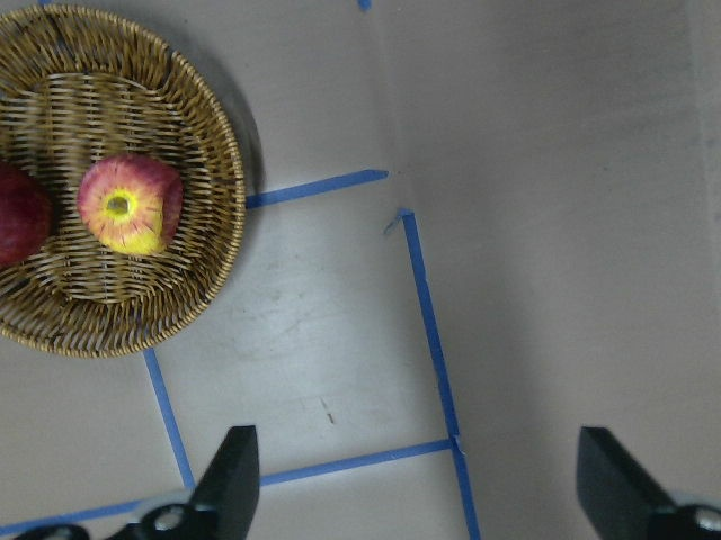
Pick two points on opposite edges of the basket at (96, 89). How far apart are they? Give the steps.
Real span ≈ 13.6 cm
Edges: (38, 181), (242, 181)
Span in pixels = 242 - 38 = 204 px
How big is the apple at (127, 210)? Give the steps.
Real span ≈ 6.3 cm
Edges: (121, 253), (137, 154)
Span in pixels = sqrt((137 - 121)^2 + (253 - 154)^2) = 100 px
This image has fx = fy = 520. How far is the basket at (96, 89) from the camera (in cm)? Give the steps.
Depth = focal length * real span / span in pixels = 520 * 13.6 / 204 = 34.7 cm
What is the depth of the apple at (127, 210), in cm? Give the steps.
Depth = focal length * real span / span in pixels = 520 * 6.3 / 100 = 32.8 cm
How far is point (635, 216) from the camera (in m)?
0.367
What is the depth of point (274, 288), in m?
0.369
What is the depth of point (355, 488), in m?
0.399
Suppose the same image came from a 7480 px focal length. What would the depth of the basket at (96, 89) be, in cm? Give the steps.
Depth = focal length * real span / span in pixels = 7480 * 13.6 / 204 = 498.7 cm
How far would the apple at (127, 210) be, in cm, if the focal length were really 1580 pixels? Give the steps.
Depth = focal length * real span / span in pixels = 1580 * 6.3 / 100 = 99.5 cm
